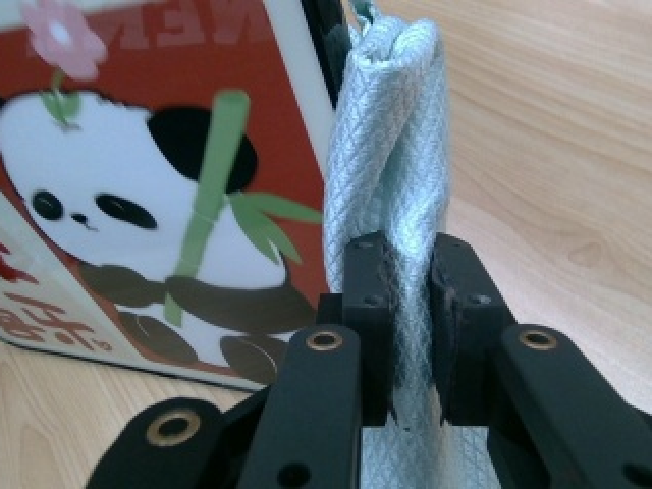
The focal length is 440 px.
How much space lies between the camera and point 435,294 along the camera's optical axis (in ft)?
0.283

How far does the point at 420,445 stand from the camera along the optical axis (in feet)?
0.289

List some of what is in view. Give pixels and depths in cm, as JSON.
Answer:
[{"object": "pale cloth", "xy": [386, 174], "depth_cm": 10.2}]

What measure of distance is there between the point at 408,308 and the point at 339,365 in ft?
0.096

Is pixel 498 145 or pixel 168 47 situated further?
pixel 498 145

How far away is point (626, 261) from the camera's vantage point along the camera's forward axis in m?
0.192

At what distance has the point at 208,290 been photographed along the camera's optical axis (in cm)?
17.5

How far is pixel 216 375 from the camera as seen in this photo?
0.767 ft

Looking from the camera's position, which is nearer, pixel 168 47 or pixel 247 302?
pixel 168 47

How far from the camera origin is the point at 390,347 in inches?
3.03

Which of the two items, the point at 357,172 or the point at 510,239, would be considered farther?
the point at 510,239

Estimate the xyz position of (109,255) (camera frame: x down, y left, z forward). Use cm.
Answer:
(0.4, 8.3, 18.0)

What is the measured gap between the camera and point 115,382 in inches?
10.94

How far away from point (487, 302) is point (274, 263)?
89mm

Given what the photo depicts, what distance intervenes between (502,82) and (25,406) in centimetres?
36.4

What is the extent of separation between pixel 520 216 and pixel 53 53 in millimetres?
203

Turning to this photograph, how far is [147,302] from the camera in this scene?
198 mm

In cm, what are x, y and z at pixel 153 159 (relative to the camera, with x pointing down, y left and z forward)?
(-2.5, 5.0, 13.4)
